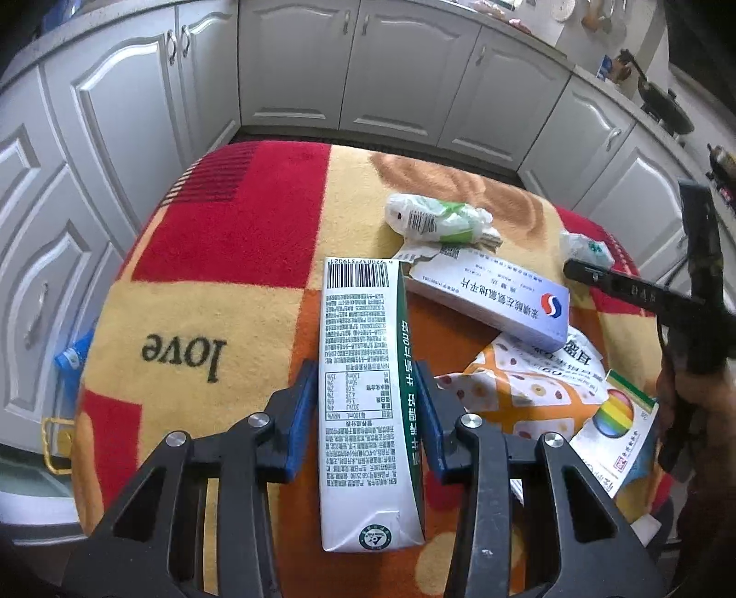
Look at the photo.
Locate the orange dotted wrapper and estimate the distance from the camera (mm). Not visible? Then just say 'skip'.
(520, 396), 112 mm
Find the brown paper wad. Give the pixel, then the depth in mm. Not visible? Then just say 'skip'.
skip
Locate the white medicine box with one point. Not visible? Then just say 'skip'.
(495, 299)
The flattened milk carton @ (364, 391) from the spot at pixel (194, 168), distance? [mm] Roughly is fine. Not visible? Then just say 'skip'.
254 mm
